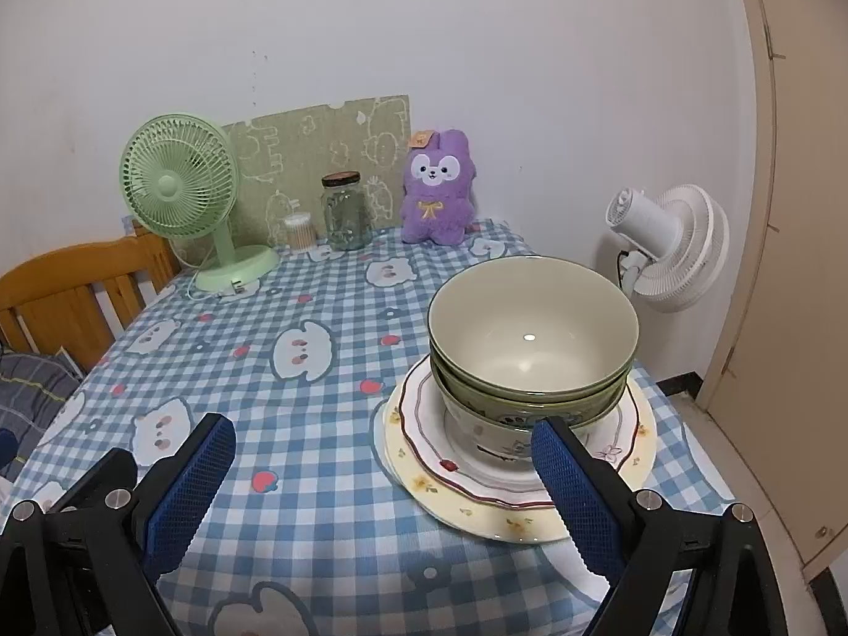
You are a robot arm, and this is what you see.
Q1. Reading this image like a line of English text, which would you reach first, the white fan at (679, 232) or the green desk fan at (177, 162)?
A1. the green desk fan

Q2. If the green desk fan at (177, 162) should be pushed away from the purple plush, do the fingers go on its left or right side in the camera image?
A2. right

Q3. Would the purple plush have to move rightward in the image to sit directly above or below the white fan at (679, 232)?
A3. yes

